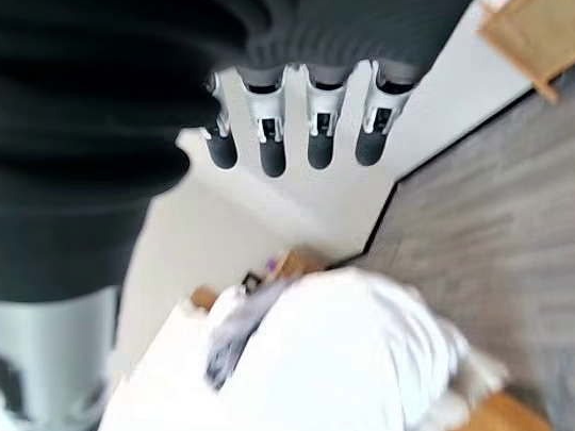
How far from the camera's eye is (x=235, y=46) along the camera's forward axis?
0.064 meters

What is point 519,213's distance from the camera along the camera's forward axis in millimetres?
1073

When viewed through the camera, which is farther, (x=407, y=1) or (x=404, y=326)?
(x=404, y=326)

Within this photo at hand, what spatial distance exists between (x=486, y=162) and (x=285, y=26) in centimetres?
160.4

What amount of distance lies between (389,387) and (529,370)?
44.7cm

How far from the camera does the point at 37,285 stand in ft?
0.213

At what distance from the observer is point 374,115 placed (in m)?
0.142

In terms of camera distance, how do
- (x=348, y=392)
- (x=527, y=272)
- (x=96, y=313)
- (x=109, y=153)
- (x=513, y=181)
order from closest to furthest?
(x=109, y=153) → (x=96, y=313) → (x=348, y=392) → (x=527, y=272) → (x=513, y=181)

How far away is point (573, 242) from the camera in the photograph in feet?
2.772

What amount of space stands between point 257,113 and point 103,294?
0.101 metres

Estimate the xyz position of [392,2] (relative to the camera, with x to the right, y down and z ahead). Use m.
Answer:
(0.020, -0.041, 0.066)

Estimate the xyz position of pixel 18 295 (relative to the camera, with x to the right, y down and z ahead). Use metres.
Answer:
(-0.052, 0.016, 0.065)

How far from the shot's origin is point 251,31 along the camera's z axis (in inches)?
2.51

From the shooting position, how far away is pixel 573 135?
106.1 cm

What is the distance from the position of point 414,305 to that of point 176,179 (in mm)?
576

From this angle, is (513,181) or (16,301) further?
(513,181)

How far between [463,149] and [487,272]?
0.848m

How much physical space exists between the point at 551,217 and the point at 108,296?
1.168 meters

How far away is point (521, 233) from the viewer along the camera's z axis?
1017 mm

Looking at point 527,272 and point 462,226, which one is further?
point 462,226

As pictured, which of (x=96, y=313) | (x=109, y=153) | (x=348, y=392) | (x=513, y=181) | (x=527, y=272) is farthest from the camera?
(x=513, y=181)

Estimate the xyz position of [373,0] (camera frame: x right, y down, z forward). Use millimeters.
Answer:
(16, -41, 65)

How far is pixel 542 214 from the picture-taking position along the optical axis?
38.87 inches
